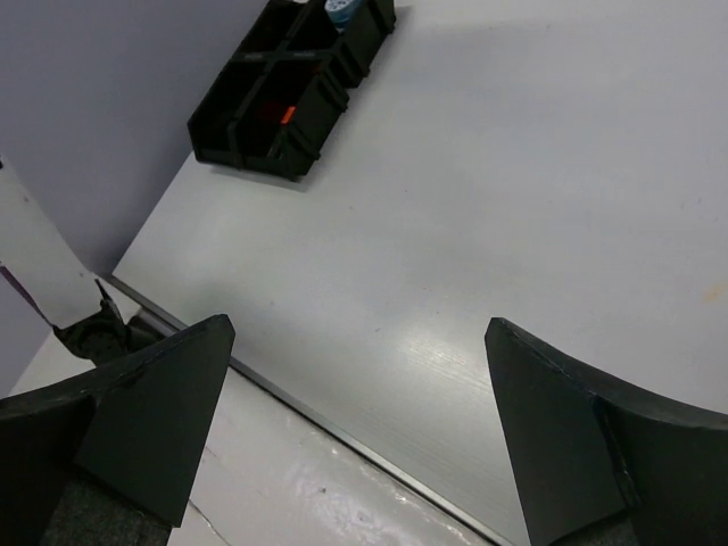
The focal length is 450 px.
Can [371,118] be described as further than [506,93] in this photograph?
Yes

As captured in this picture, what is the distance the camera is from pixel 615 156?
44.5cm

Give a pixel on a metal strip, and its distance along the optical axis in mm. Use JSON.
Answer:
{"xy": [341, 427], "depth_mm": 460}

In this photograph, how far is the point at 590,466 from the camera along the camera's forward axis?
0.251 feet

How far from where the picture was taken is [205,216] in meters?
0.730

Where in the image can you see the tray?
[284, 108]

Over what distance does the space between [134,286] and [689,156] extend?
0.780m

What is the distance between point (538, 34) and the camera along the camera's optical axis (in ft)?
1.842

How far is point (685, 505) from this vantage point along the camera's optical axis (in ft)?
0.187

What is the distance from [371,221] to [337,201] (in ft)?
0.233

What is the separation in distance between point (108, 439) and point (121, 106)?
0.850m

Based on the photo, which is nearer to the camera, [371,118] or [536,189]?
[536,189]

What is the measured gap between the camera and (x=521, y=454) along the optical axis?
0.114 meters

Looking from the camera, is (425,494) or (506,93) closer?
(425,494)

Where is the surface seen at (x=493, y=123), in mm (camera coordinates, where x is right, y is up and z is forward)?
(143, 176, 535)

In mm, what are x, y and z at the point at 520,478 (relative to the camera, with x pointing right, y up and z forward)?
(38, -55, 116)

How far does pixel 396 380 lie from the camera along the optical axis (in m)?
0.454

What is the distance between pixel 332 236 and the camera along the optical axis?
579 millimetres

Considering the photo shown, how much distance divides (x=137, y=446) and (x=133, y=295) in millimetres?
722
